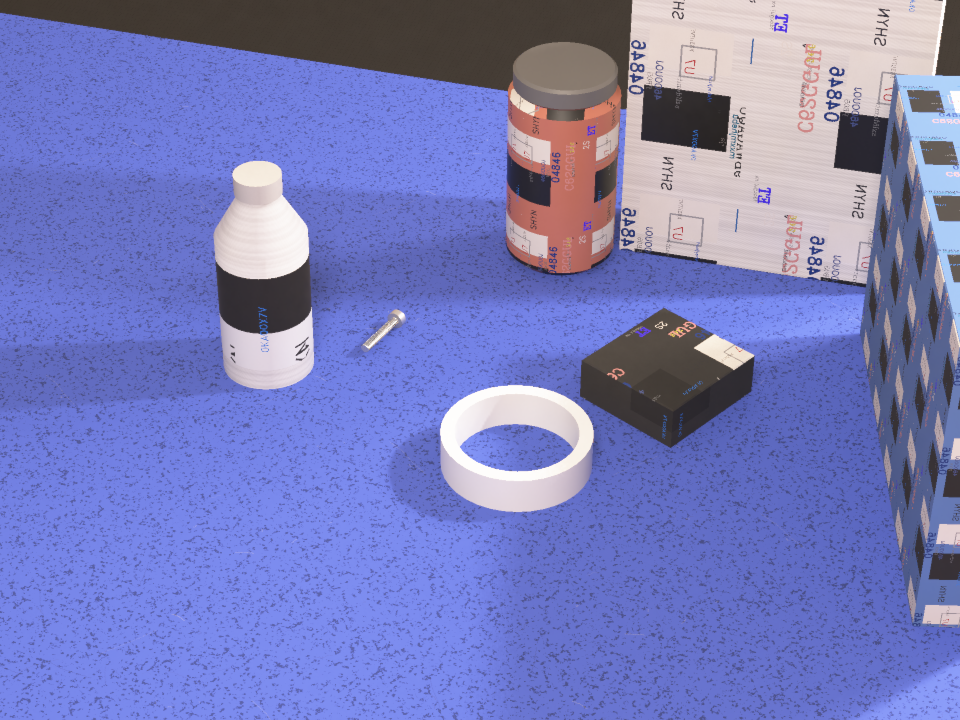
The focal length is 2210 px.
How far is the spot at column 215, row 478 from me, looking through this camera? Around 1.34 meters.
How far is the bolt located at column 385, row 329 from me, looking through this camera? Around 1.45 meters.
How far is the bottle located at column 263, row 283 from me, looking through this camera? Around 1.36 meters.
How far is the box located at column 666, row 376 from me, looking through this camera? Around 1.37 meters.
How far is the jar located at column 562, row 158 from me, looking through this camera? Around 1.45 meters.
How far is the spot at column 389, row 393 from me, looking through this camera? Around 1.41 meters.
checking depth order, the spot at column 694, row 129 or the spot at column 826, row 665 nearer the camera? Looks like the spot at column 826, row 665.
